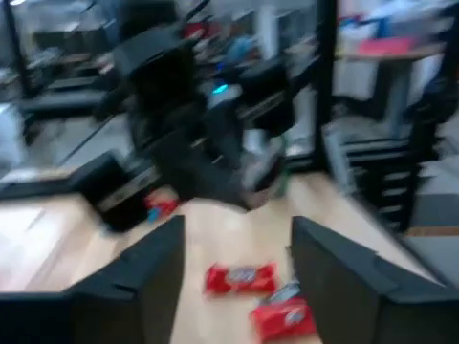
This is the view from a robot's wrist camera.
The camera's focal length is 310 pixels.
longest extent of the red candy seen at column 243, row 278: 85 millimetres
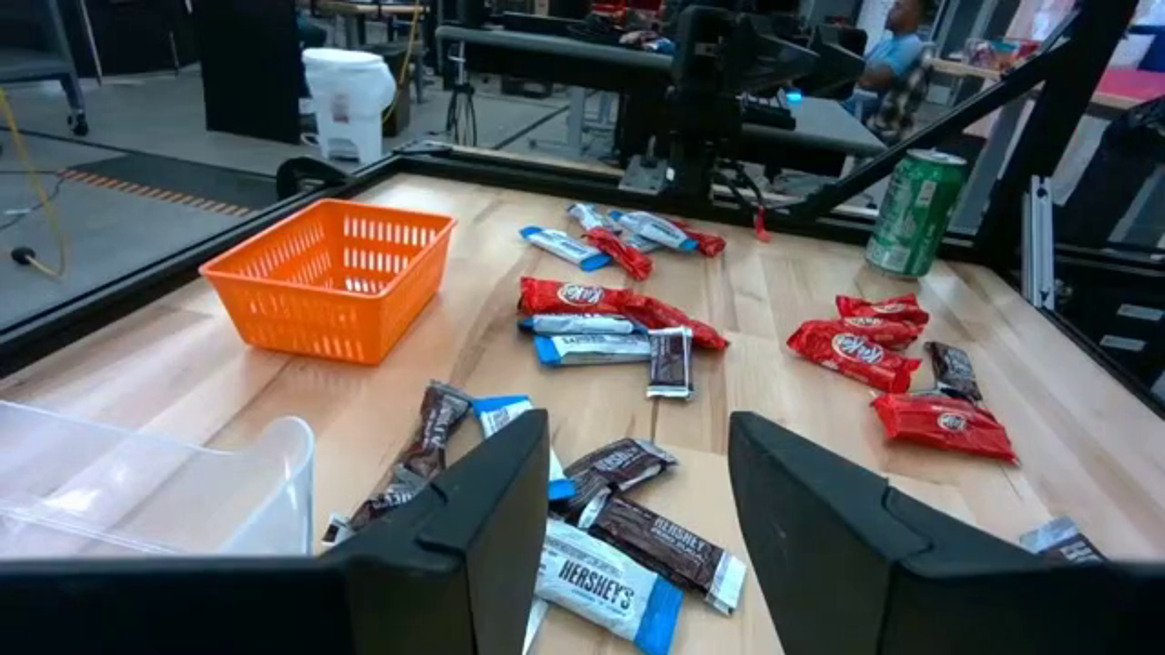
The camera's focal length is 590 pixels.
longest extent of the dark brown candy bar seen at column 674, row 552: 70 millimetres
